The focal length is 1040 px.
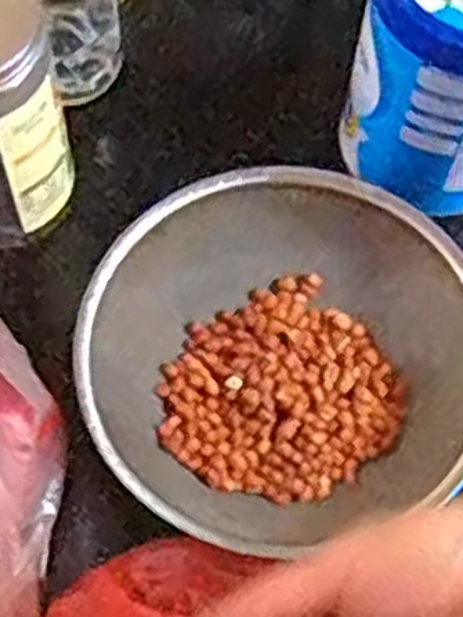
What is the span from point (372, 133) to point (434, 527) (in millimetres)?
378

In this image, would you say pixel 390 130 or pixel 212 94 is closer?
pixel 390 130

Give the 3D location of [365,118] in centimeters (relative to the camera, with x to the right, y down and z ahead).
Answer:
(8.7, -12.2, 69.0)

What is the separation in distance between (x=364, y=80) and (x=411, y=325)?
0.516ft

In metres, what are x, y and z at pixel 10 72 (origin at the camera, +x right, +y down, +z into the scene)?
(-0.122, -0.129, 0.589)

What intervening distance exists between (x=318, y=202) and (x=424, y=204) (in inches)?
3.53

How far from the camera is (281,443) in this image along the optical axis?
63.6 centimetres

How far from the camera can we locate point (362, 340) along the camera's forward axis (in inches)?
26.32

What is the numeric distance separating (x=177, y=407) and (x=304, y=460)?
0.085 metres

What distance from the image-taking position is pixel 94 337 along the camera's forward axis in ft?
1.989

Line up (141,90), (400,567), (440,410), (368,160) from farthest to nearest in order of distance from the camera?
(141,90) > (368,160) > (440,410) > (400,567)

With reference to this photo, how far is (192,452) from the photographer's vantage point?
629 millimetres

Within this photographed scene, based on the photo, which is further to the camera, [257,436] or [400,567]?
[257,436]

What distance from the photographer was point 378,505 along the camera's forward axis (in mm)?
609

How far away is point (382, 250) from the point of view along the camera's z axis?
2.175 feet

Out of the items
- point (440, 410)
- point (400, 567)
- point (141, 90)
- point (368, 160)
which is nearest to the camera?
point (400, 567)

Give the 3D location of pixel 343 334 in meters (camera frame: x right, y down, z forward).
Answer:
(0.072, 0.017, 0.673)

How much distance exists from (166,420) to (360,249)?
164 millimetres

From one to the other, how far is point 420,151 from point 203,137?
8.78 inches

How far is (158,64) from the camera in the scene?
2.697 ft

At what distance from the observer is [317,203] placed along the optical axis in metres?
0.661

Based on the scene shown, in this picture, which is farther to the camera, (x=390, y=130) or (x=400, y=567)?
(x=390, y=130)

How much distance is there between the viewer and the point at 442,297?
0.646 m
